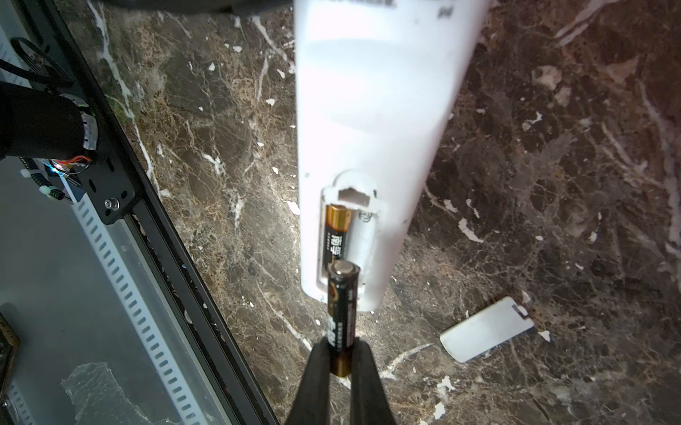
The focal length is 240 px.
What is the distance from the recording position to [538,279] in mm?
167

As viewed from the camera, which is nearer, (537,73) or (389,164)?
(389,164)

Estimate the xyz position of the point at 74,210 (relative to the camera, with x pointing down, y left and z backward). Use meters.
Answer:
(-0.012, 0.332, -0.300)

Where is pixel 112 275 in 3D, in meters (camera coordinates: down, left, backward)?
(0.063, 0.278, -0.294)

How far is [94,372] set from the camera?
32.8 cm

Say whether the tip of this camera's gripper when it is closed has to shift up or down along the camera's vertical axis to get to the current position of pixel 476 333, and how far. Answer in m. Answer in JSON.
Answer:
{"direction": "down", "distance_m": 0.028}

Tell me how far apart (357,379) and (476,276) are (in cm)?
14.5

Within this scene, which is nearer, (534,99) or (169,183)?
(534,99)

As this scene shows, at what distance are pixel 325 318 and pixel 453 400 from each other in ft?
0.396

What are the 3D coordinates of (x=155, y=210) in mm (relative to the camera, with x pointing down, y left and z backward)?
(-10, 202, -264)

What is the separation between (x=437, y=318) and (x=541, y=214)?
0.101 m

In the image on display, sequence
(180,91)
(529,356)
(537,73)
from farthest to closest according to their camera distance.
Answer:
(180,91), (529,356), (537,73)

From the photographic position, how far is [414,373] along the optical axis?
0.659 feet

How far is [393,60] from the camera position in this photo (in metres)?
0.063

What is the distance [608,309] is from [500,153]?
0.391 ft

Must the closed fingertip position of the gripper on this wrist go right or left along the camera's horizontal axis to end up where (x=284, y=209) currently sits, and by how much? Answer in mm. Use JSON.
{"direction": "left", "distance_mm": 48}

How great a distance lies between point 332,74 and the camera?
6.8 centimetres

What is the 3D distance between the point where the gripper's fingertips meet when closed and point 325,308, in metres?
0.126

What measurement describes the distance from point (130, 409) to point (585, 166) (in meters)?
0.533

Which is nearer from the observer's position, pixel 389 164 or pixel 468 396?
pixel 389 164

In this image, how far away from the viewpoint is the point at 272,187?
0.716 feet

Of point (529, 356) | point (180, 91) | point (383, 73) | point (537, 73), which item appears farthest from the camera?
point (180, 91)

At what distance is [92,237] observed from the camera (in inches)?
11.68

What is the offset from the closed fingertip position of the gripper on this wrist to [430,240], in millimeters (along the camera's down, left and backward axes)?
(-35, -73, -90)

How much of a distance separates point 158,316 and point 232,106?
0.240 metres

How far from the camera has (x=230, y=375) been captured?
0.261 m

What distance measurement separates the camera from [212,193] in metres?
0.238
